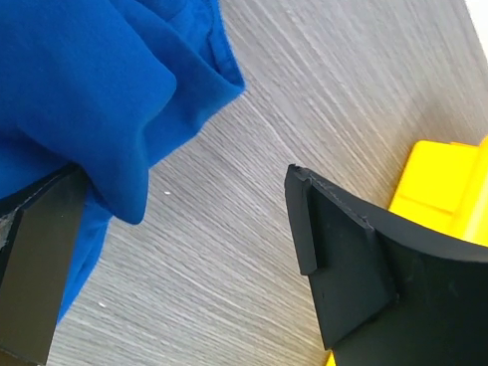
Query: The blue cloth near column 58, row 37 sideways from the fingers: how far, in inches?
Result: 1.5 in to the left.
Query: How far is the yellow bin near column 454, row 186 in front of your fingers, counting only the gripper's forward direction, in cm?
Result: 6.0 cm.
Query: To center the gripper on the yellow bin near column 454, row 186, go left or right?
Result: Right.
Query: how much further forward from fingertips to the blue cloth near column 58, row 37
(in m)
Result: 0.014 m.
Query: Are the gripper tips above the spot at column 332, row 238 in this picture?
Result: Yes.
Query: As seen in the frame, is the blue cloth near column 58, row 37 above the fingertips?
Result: Yes.
